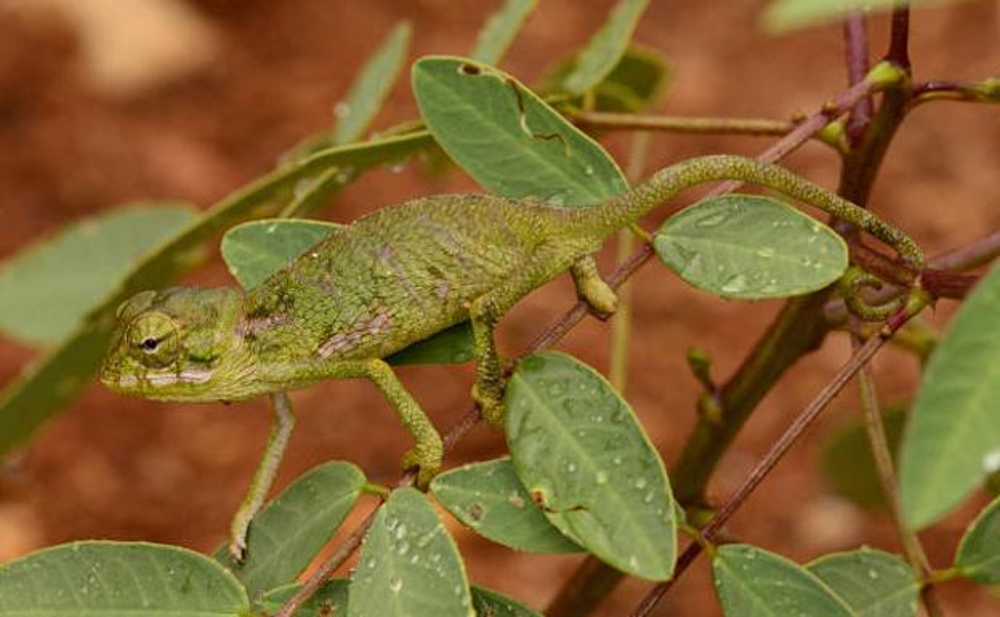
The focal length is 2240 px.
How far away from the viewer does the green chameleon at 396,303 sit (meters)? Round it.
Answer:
Close to 0.31 meters.
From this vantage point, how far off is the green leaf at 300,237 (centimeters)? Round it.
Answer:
The camera is 31 centimeters from the green leaf at 300,237.
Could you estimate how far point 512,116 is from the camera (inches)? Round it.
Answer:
Approximately 12 inches.
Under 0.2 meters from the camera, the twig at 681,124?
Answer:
nope
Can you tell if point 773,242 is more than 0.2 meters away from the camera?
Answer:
yep
